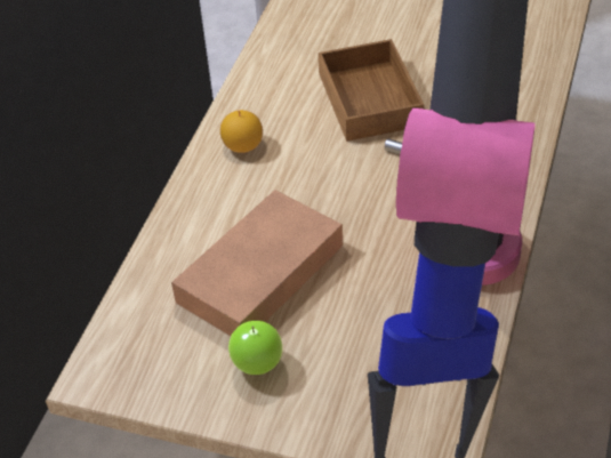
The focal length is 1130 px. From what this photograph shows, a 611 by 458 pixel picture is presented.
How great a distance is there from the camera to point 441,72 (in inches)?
36.29

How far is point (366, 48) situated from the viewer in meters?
1.780

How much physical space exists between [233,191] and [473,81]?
0.760 metres

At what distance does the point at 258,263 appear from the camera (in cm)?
146.2

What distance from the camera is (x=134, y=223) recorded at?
2.375 metres

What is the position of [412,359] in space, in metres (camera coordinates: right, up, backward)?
(0.094, -0.113, -0.979)

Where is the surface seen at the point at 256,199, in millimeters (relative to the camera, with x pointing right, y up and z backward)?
(-70, 42, -1607)

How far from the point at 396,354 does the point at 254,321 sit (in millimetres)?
422

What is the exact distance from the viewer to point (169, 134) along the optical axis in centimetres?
247.8

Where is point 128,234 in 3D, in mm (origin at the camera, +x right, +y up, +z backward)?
(-370, -12, -2356)

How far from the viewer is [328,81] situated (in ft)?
5.677

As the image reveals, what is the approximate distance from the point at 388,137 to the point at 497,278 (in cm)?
32.3

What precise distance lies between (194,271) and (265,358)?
17.5 centimetres

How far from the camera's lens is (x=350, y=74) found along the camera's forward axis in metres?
1.790

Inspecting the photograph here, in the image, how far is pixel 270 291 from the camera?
1427mm

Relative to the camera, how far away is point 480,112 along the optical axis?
2.935 ft
